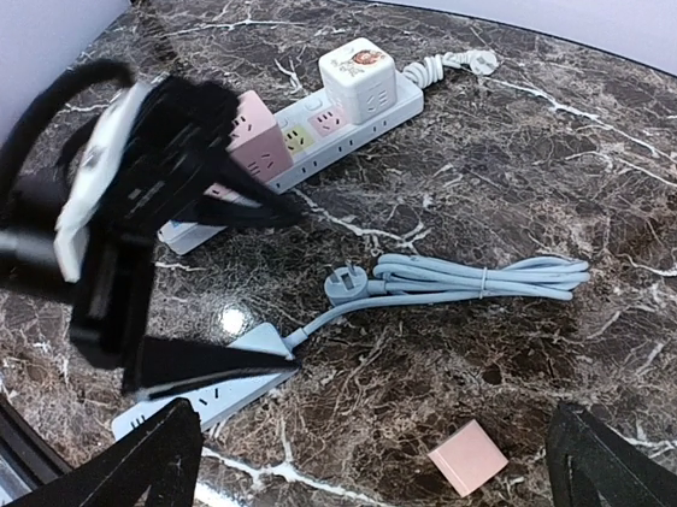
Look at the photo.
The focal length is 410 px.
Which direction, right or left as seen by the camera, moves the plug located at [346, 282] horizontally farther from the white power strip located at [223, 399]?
Right.
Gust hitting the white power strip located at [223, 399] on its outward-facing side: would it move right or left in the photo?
Right.
